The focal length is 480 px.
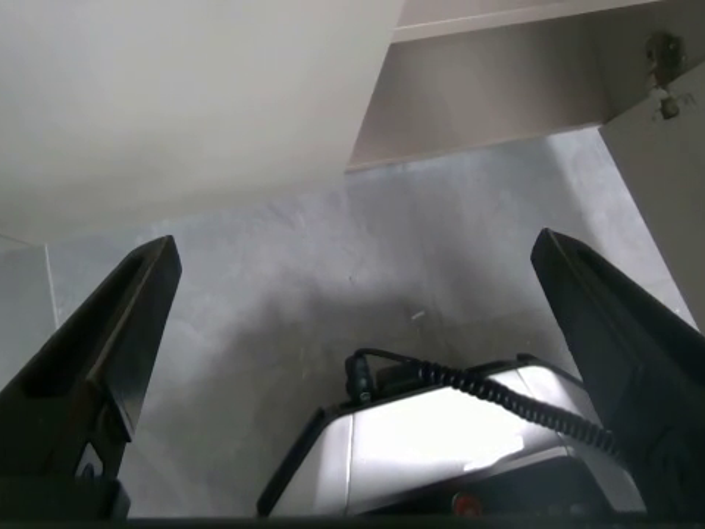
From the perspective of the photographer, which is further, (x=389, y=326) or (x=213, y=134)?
(x=389, y=326)

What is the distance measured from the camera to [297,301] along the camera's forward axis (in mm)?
700

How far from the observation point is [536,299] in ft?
2.487

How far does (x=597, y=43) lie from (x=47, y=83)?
668mm

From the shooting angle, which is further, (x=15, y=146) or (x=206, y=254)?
(x=206, y=254)

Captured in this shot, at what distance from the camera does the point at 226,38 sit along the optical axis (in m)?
0.258

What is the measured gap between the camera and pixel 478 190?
2.497 feet

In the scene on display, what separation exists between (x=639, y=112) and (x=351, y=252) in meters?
0.406

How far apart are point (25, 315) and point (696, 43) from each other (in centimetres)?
83.2

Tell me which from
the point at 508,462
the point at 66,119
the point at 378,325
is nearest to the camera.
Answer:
the point at 66,119

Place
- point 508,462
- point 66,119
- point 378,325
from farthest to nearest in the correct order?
1. point 378,325
2. point 508,462
3. point 66,119

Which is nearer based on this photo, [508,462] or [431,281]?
[508,462]

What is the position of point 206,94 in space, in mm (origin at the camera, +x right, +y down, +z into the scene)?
(-97, -112, 311)

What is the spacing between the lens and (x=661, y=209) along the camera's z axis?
0.623 meters

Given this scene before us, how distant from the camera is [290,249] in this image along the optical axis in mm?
706

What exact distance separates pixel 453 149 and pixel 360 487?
421mm

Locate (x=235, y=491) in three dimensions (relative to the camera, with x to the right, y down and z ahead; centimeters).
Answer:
(-16.6, 32.2, 66.2)

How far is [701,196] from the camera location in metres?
0.568

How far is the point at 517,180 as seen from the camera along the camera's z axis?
772 mm

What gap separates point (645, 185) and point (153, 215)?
0.617m

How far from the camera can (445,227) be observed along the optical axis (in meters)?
0.748

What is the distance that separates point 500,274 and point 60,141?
2.031 feet

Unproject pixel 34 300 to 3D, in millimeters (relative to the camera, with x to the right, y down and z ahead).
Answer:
(-423, 48, 607)
